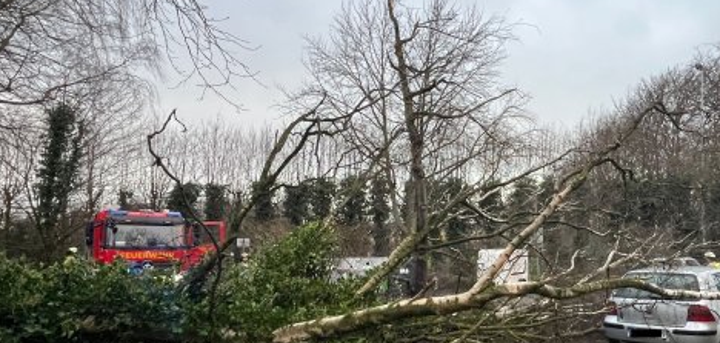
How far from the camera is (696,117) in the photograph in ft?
19.3

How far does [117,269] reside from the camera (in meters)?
4.65

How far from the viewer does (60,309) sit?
4.47m

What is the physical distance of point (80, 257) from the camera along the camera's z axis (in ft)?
16.8

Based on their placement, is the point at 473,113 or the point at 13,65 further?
the point at 473,113

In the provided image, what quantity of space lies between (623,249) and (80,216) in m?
6.50

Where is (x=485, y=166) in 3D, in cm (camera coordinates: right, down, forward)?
(143, -5, 609)

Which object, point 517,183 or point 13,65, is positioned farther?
point 517,183

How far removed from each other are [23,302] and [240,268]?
1.82 m

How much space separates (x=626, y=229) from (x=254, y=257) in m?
4.13

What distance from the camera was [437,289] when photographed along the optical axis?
5355 millimetres

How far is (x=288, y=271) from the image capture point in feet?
20.8

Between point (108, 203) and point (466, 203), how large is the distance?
4.60m

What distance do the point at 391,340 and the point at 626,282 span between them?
2618 mm

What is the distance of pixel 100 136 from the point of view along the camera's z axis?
483cm

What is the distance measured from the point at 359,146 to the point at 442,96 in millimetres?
1410

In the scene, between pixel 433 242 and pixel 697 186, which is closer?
pixel 433 242

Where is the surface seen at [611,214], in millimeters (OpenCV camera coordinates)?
(2789, 468, 5703)

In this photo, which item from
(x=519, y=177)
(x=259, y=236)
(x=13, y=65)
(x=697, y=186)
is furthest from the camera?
(x=697, y=186)

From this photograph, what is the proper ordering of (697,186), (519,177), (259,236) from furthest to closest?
(697,186) → (259,236) → (519,177)

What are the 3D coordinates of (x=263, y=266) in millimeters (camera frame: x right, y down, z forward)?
(-1058, 1075, 6175)

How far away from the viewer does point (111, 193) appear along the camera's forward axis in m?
6.79

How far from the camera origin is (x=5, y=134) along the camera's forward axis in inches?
163
